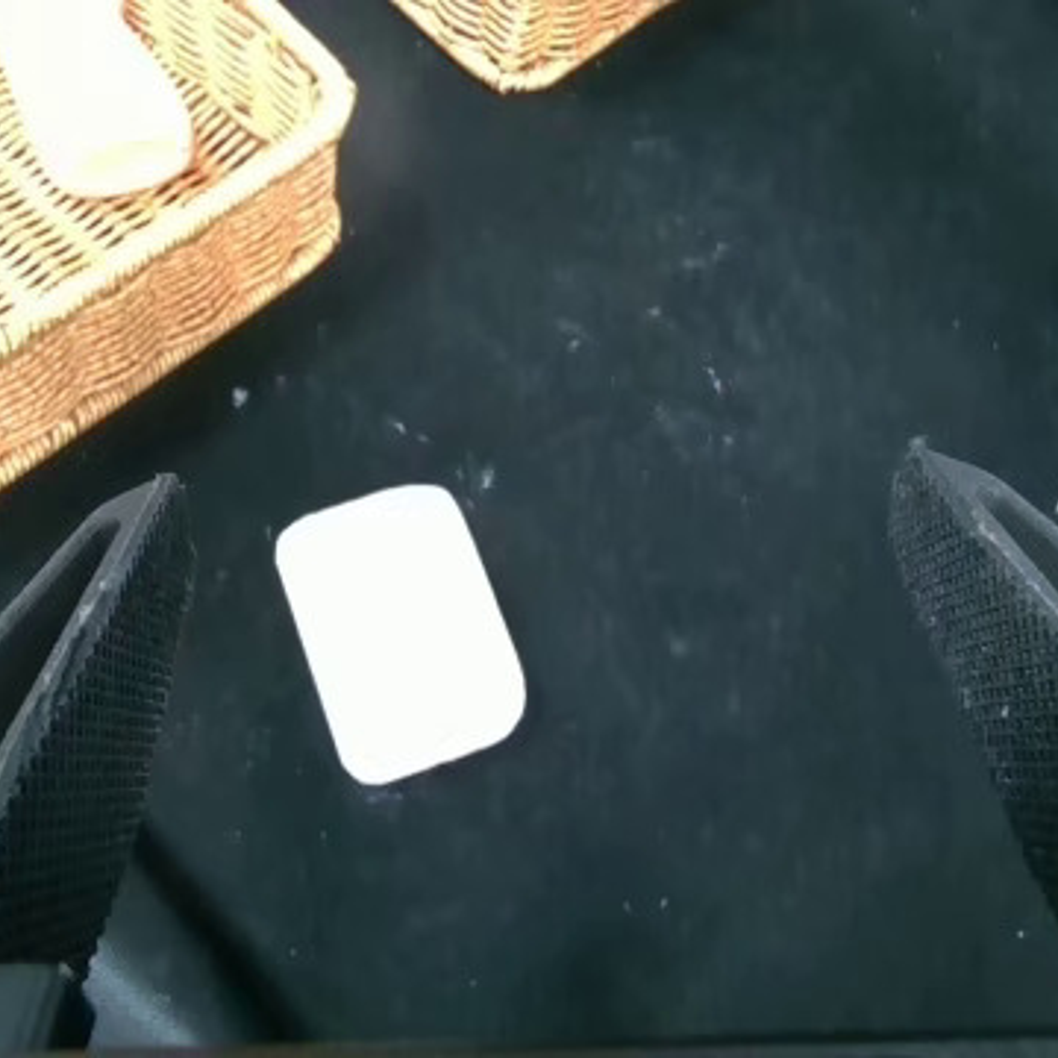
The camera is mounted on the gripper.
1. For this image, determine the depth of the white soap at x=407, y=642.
It's roughly 29 cm from the lens.
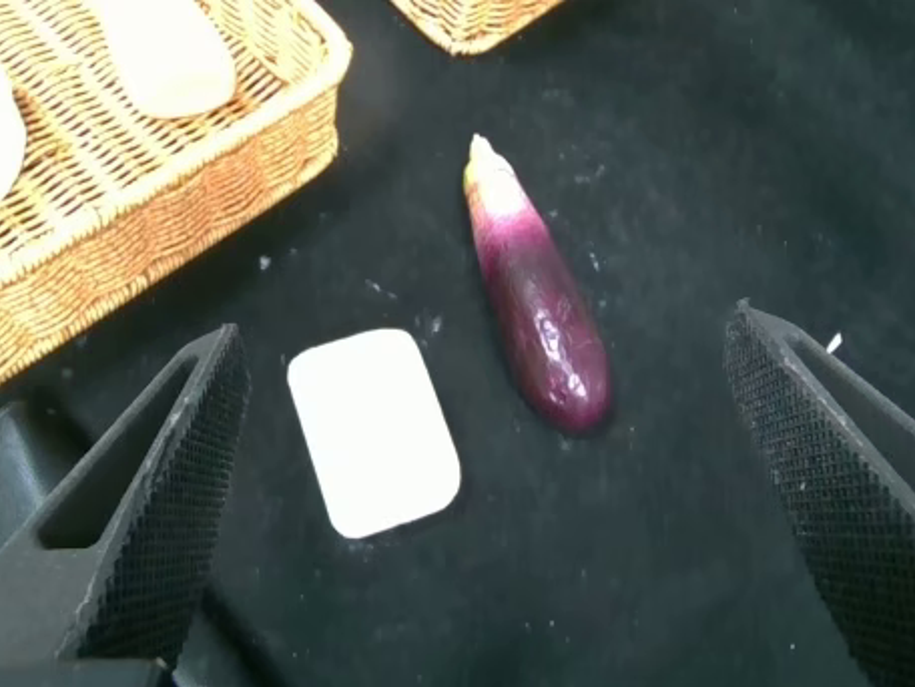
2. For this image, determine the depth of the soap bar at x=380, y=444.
It's roughly 28 cm from the lens.
